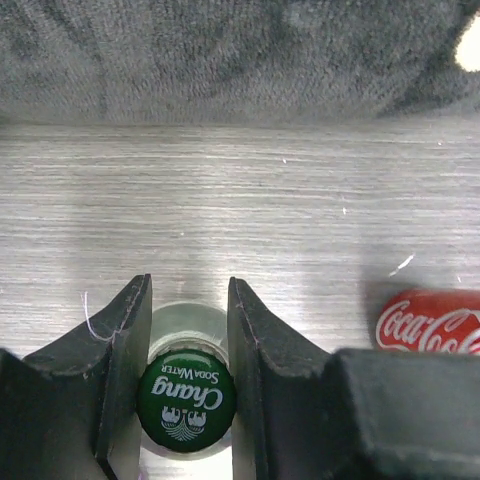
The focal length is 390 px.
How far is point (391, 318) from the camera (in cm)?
25.6
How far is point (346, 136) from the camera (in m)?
0.285
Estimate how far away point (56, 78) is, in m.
0.152
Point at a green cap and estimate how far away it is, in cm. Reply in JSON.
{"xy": [186, 402], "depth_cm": 10.2}
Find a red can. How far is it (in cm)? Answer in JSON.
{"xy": [422, 320], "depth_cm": 22.2}
